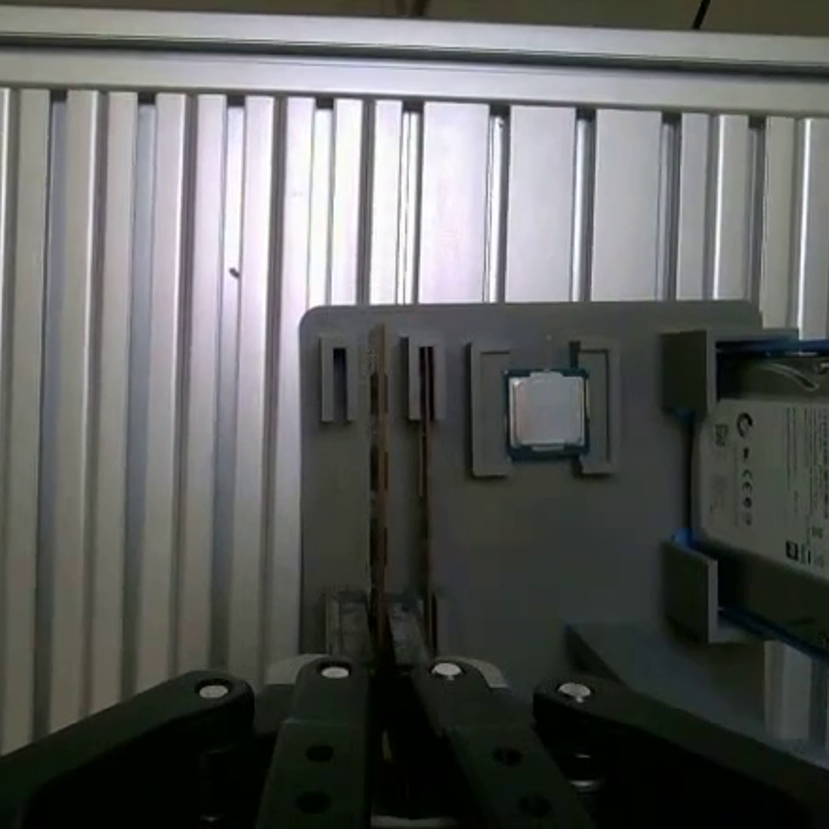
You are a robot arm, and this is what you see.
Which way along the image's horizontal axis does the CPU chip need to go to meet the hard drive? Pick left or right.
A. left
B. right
B.

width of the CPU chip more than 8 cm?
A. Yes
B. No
B.

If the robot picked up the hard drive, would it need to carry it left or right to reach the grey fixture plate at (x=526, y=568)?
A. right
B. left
B.

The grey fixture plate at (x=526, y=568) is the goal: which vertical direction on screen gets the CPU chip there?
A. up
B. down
B.

